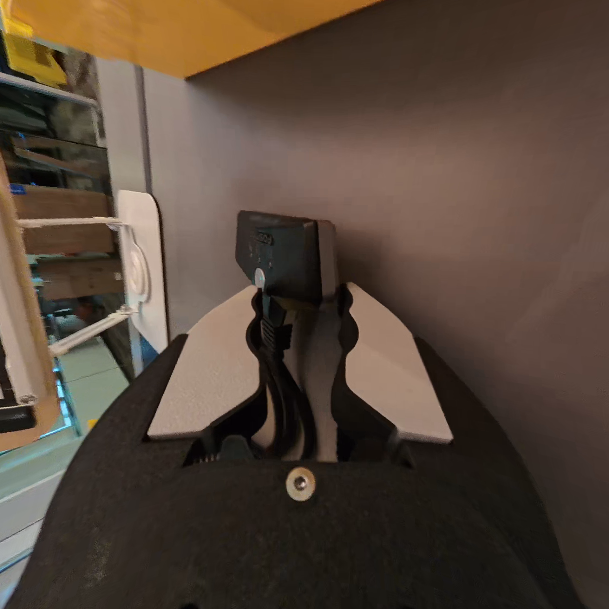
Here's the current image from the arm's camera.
(1) Looking at this photo, what's the depth of the yellow bin at x=164, y=33?
Solution: 14.3 centimeters.
(2) In this image, which is closer: the surface at x=515, y=78 or the surface at x=419, y=119?
Solution: The surface at x=515, y=78.
(3) For the HDMI switch at x=283, y=254 and the surface at x=586, y=156, how much farther from the camera is the first?
Solution: 4.5 centimeters.
(4) Which is farther from the spot the photo was taken from, the surface at x=47, y=490 or the surface at x=160, y=23?
Solution: The surface at x=47, y=490.
(5) Can you tell how far the surface at x=22, y=392 is from the camera?
Solution: 25.0 centimeters.
(6) How far away does the surface at x=446, y=380 sit from the point where this was shot?
Solution: 7.6 centimeters.
(7) distance from the surface at x=446, y=380 to the HDMI switch at x=283, y=254?
Solution: 8.4 centimeters.
(8) Estimate how far the surface at x=47, y=490 lies from the yellow bin at x=164, y=33 in the physical scene.
Solution: 361.1 centimeters.
